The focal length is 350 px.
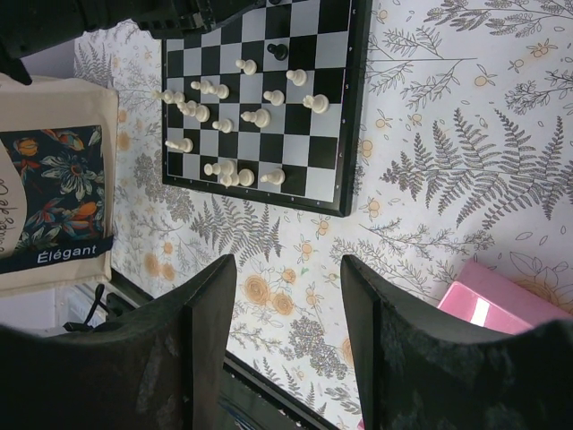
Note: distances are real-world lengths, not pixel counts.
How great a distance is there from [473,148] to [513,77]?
6.0 centimetres

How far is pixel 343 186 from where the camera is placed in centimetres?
34.9

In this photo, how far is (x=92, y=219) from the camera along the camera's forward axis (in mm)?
572

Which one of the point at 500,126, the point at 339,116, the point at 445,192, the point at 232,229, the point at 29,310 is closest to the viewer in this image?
the point at 500,126

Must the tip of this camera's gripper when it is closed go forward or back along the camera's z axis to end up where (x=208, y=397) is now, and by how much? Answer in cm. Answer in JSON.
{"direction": "back", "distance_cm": 4.7}

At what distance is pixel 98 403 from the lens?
52 millimetres

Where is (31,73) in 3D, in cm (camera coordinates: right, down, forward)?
(-43.0, -24.1, 57.6)

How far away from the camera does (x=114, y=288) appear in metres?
0.645

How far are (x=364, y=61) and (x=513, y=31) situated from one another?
11.9cm

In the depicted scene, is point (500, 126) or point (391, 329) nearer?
point (391, 329)

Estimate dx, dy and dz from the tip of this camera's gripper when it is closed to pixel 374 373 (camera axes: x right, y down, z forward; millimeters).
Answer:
(24, 21, -58)

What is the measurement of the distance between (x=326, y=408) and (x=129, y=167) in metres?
0.457

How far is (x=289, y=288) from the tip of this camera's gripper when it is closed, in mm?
282

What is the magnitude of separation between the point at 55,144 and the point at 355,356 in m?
0.542

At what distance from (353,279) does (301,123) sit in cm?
26.8

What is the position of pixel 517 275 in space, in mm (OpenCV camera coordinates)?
(192, 48, 292)

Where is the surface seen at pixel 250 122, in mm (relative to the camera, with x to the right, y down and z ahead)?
(-45, -109, 397)

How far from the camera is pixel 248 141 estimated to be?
0.402m

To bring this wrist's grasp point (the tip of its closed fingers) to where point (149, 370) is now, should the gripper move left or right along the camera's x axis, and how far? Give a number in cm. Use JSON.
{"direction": "left", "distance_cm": 2.3}

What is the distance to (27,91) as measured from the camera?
0.468 meters

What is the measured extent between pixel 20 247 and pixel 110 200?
145mm

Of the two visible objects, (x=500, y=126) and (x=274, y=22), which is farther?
(x=274, y=22)

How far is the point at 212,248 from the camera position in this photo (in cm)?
48.5

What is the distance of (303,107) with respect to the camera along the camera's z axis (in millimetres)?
359

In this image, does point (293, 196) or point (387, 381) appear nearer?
point (387, 381)

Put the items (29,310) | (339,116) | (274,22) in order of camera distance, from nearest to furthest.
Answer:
(339,116)
(274,22)
(29,310)

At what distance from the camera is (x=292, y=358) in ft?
1.439
